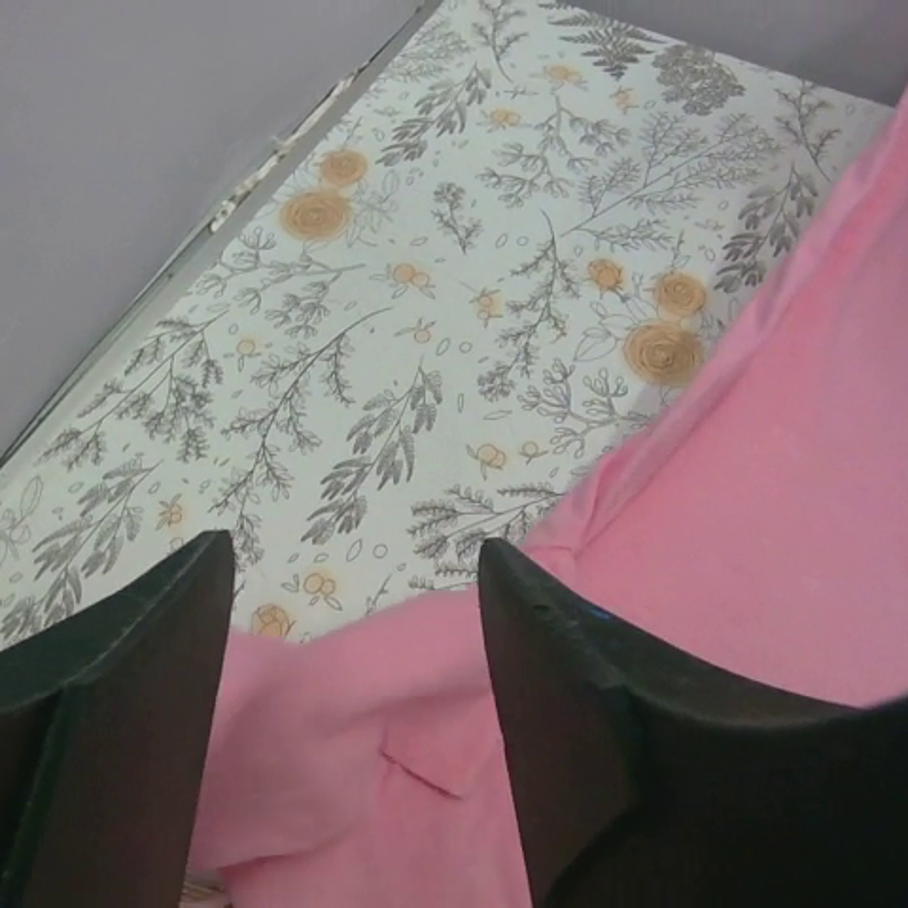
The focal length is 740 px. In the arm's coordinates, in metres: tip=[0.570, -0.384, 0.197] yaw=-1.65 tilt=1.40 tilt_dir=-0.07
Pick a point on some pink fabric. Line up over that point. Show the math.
Pink fabric: pixel (787, 528)
Spot straight below the gripper: (369, 717)
Error right in the image: about 0.184 m
Error up in the image: about 0.080 m
Image right, in the arm's axes = (cos(yaw), sin(yaw)) = (cos(-1.65), sin(-1.65)) = (-0.079, -0.997)
Image up, in the arm's axes = (-sin(yaw), cos(yaw)) = (0.997, -0.079)
Move = error right * image right + error up * image up = 0.184 * (-0.079, -0.997) + 0.080 * (0.997, -0.079) = (0.065, -0.190) m
Goal = tip + move = (0.570, -0.384) + (0.065, -0.190) = (0.635, -0.574) m
Distance to move = sqrt(0.065^2 + (-0.190)^2) = 0.201 m
Lined up to begin with (within 0.02 m)? 0.201 >= 0.02, so no
